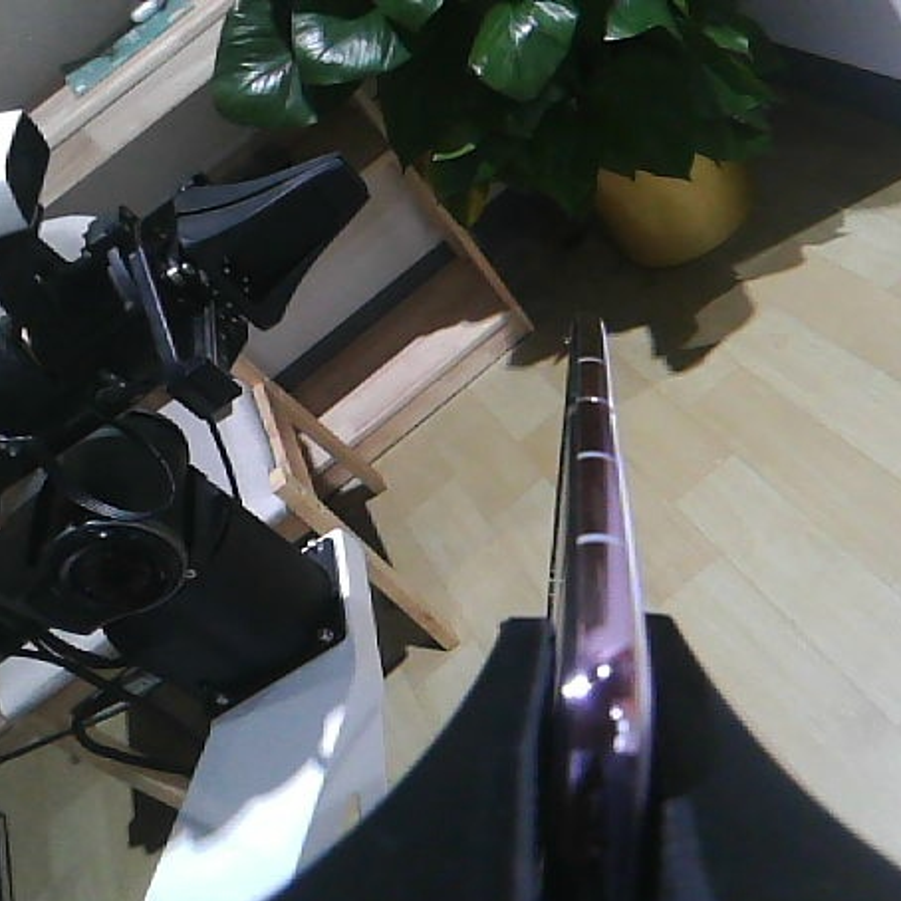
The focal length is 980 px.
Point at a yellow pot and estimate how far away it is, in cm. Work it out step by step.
Pixel: (671, 209)
Edge pixels: (604, 224), (751, 200)
Apparent size = sqrt((751 - 604)^2 + (224 - 200)^2) = 149 px
Real size: about 27.6 cm
Depth = focal length * real size / apparent size = 980 * 27.6 / 149 = 181.5 cm
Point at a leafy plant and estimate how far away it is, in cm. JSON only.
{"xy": [530, 60], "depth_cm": 120.1}
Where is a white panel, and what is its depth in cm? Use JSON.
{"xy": [272, 776], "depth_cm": 54.1}
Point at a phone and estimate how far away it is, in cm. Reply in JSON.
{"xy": [592, 499], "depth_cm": 12.7}
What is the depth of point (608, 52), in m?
1.429
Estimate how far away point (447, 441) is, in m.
1.881
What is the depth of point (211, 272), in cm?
39.2
